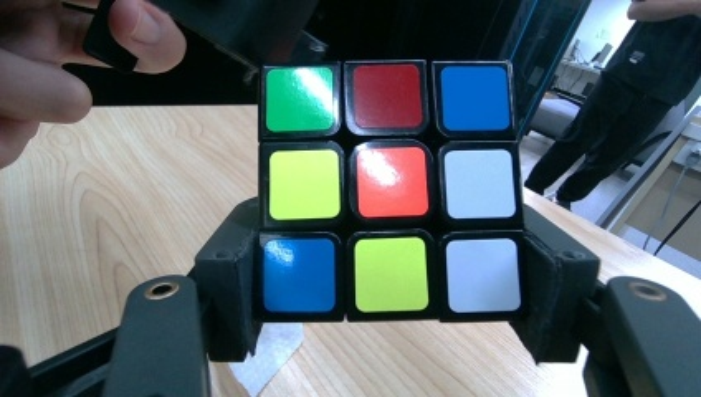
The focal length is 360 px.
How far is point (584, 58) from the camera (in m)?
3.86
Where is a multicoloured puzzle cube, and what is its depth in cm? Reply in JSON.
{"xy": [391, 177], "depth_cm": 7.4}
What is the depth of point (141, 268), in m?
0.22
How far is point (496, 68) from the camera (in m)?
0.07
